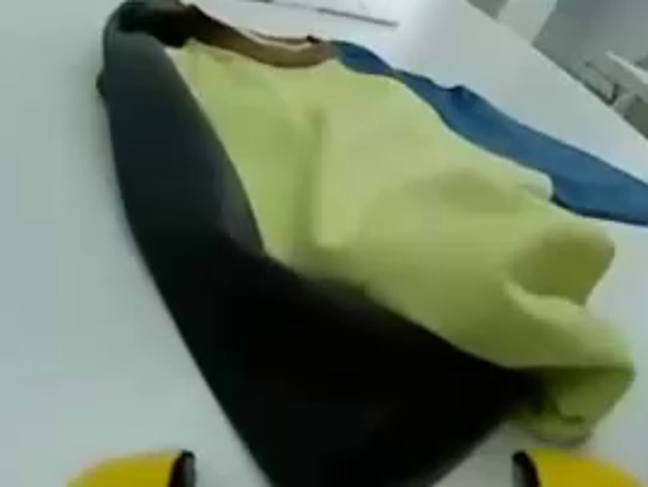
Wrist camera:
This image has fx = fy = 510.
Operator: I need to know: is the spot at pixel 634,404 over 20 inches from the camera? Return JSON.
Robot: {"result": false}
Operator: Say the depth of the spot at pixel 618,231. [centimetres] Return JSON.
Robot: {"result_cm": 35.8}
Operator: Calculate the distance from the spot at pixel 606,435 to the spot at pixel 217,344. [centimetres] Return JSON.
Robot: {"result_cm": 17.1}
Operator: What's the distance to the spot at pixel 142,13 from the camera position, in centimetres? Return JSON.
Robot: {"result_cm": 27.5}
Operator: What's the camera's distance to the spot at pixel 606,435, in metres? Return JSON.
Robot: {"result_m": 0.188}
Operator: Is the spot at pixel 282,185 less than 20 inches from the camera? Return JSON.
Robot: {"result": true}
